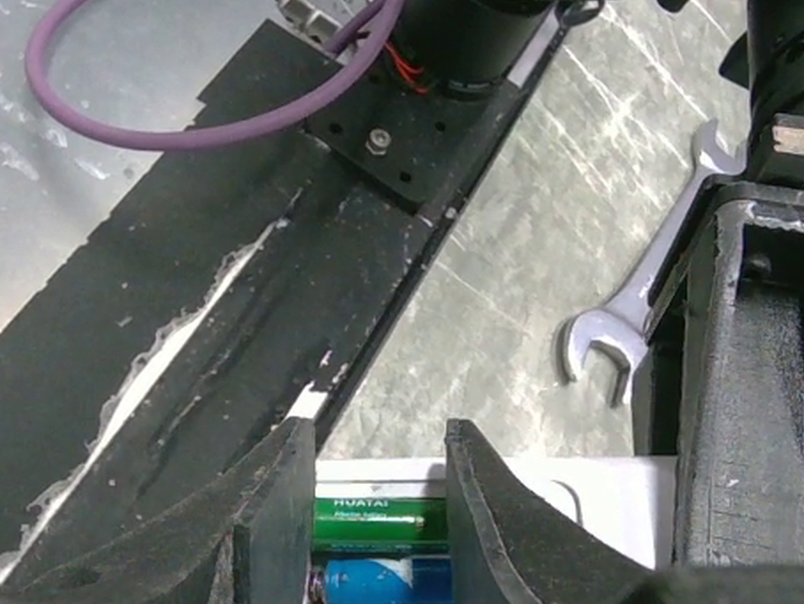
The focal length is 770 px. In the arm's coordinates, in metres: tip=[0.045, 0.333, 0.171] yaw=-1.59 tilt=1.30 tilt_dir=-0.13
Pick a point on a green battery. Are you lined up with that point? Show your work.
Green battery: at (363, 525)
Spot straight below the gripper: (372, 444)
Offset right in the image ≈ -0.003 m
Offset up in the image ≈ -0.017 m
Image right, in the arm's axes = (cos(yaw), sin(yaw)) = (cos(-1.59), sin(-1.59)) = (-0.019, -1.000)
Image up, in the arm's axes = (-sin(yaw), cos(yaw)) = (1.000, -0.019)
Move = offset right × image right + offset up × image up = -0.003 × (-0.019, -1.000) + (-0.017) × (1.000, -0.019) = (-0.017, 0.003) m
New position = tip + move = (0.045, 0.333) + (-0.017, 0.003) = (0.028, 0.336) m
Distance to move = √((-0.017)² + 0.003²) = 0.017 m
Lined up (within 0.02 m)? 0.017 < 0.02, so yes
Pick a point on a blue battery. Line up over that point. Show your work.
Blue battery: at (363, 585)
Spot straight below the gripper: (372, 444)
Offset right in the image ≈ -0.001 m
Offset up in the image ≈ -0.027 m
Image right, in the arm's axes = (cos(yaw), sin(yaw)) = (cos(-1.59), sin(-1.59)) = (-0.019, -1.000)
Image up, in the arm's axes = (-sin(yaw), cos(yaw)) = (1.000, -0.019)
Move = offset right × image right + offset up × image up = -0.001 × (-0.019, -1.000) + (-0.027) × (1.000, -0.019) = (-0.027, 0.002) m
New position = tip + move = (0.045, 0.333) + (-0.027, 0.002) = (0.018, 0.335) m
Distance to move = √((-0.027)² + 0.002²) = 0.027 m
Lined up already (within 0.02 m)? 0.027 ≥ 0.02, so no
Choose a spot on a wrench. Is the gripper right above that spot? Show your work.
Wrench: at (604, 328)
Spot straight below the gripper: (372, 444)
Offset right in the image ≈ 0.171 m
Offset up in the image ≈ 0.117 m
Image right, in the arm's axes = (cos(yaw), sin(yaw)) = (cos(-1.59), sin(-1.59)) = (-0.019, -1.000)
Image up, in the arm's axes = (-sin(yaw), cos(yaw)) = (1.000, -0.019)
Move = offset right × image right + offset up × image up = 0.171 × (-0.019, -1.000) + 0.117 × (1.000, -0.019) = (0.114, -0.173) m
New position = tip + move = (0.045, 0.333) + (0.114, -0.173) = (0.159, 0.160) m
Distance to move = √(0.114² + (-0.173)²) = 0.207 m
Lined up (within 0.02 m)? 0.207 ≥ 0.02, so no
